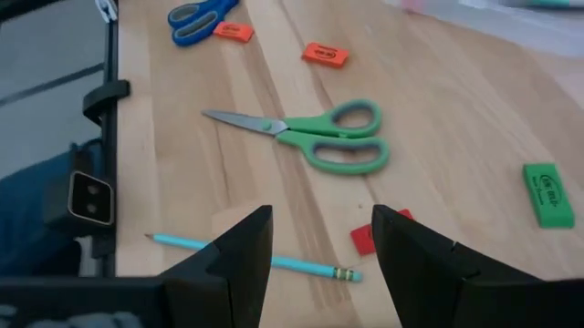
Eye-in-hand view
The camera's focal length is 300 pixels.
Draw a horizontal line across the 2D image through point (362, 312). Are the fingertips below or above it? Above
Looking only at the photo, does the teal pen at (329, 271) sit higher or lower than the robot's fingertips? Lower
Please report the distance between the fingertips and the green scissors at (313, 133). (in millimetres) 170
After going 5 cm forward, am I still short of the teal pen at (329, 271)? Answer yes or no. Yes
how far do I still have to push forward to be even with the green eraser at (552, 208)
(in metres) 0.087
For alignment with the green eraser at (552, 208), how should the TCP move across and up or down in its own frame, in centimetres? right by 17.2 and down by 4.5
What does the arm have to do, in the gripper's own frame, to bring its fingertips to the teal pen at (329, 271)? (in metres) right by 0.016, down by 0.094 and forward by 0.079
